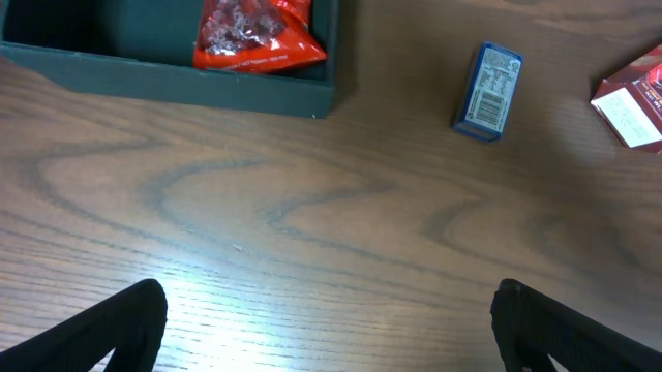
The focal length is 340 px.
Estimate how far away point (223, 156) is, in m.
0.28
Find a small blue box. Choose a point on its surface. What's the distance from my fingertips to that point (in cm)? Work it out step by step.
Where the fingertips would meet: pixel (327, 307), depth ~ 9.5 cm
Small blue box: pixel (481, 119), depth ~ 28.0 cm
Ahead = object depth - fingertip depth = 28.0 - 9.5 = 18.5 cm
Right of the fingertips ~ 12.9 cm
Down from the fingertips ~ -8.9 cm
Total distance = sqrt(ahead**2 + right**2 + down**2) = sqrt(18.5**2 + 12.9**2 + (-8.9)**2) = 24.2 cm
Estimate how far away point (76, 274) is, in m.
0.26
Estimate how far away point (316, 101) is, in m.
0.24
